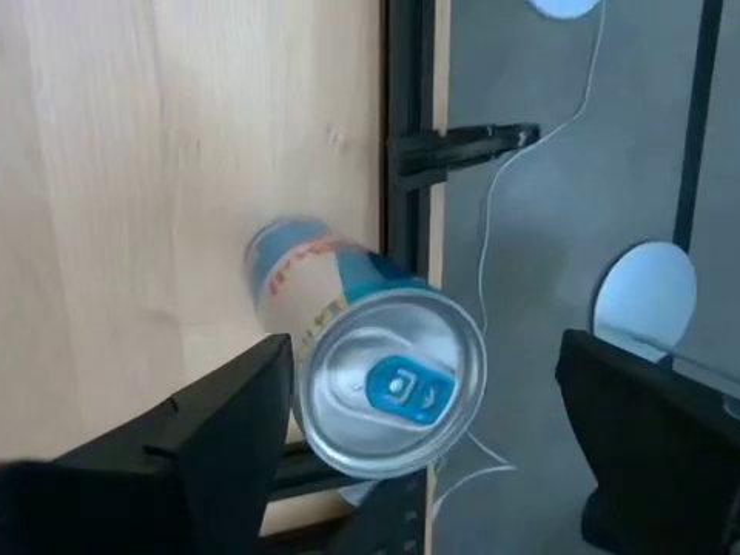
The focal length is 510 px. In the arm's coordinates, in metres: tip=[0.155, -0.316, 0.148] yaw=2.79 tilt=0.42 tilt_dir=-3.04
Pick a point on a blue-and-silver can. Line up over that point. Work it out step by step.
Blue-and-silver can: at (384, 336)
Going straight down, the gripper lands at: (368, 333)
Offset right in the image ≈ 0.005 m
Offset up in the image ≈ -0.001 m
Image right, in the arm's axes = (cos(yaw), sin(yaw)) = (cos(2.79), sin(2.79)) = (-0.939, 0.344)
Image up, in the arm's axes = (-sin(yaw), cos(yaw)) = (-0.344, -0.939)
Move = offset right * image right + offset up * image up = 0.005 * (-0.939, 0.344) + (-0.001) * (-0.344, -0.939) = (-0.004, 0.003) m
New position = tip + move = (0.155, -0.316) + (-0.004, 0.003) = (0.151, -0.313) m
Distance to move = sqrt((-0.004)^2 + 0.003^2) = 0.005 m
Lined up before moving (within 0.02 m)? 0.005 < 0.02, so yes
